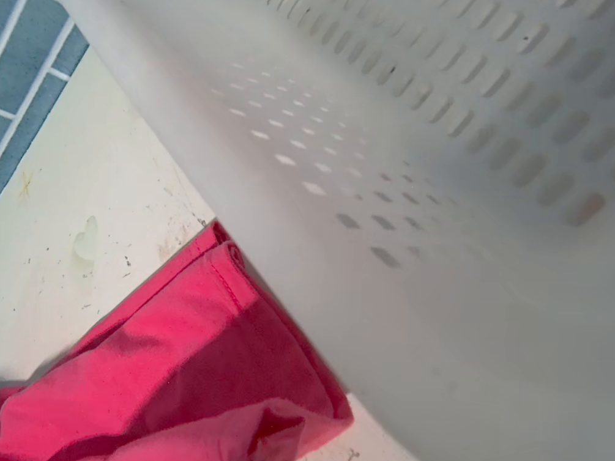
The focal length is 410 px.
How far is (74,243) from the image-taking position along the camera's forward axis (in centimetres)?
30.1

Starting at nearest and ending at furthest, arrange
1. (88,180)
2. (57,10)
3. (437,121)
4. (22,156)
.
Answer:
(437,121) < (88,180) < (57,10) < (22,156)

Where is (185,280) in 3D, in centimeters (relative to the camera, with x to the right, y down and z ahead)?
(-6.5, 2.5, 20.9)

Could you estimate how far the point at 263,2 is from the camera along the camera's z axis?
0.231m

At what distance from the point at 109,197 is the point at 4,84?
0.623ft

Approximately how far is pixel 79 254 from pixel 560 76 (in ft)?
0.986

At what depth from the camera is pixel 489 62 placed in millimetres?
169

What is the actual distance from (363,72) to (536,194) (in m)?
0.085

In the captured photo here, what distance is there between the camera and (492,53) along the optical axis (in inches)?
6.65

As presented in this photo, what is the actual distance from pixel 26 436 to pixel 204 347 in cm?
17.3

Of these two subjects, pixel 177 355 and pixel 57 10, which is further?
pixel 57 10

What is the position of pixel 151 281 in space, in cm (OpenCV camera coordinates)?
(-9.7, 3.0, 24.0)

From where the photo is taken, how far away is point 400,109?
183 mm

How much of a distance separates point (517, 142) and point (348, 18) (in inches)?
3.65

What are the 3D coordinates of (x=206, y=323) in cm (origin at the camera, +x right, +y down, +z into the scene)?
(-5.2, 4.4, 20.1)

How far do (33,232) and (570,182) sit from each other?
386 mm

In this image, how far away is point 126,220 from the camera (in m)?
0.272

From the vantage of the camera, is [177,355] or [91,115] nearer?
[177,355]

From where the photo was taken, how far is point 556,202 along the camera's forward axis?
0.152 metres

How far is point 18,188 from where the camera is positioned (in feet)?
1.226

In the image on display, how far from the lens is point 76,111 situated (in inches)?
13.11

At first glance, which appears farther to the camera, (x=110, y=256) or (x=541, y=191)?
(x=110, y=256)

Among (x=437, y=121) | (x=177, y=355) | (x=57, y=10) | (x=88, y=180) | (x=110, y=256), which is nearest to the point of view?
(x=437, y=121)
